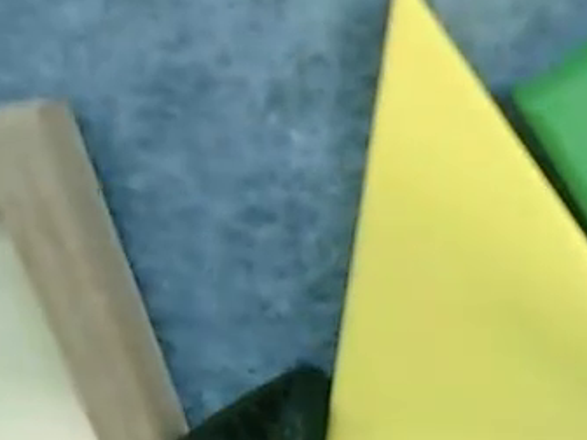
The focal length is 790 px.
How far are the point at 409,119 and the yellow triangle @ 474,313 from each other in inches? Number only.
1.0
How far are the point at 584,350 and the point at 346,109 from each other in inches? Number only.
1.7
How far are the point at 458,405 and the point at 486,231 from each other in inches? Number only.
1.0
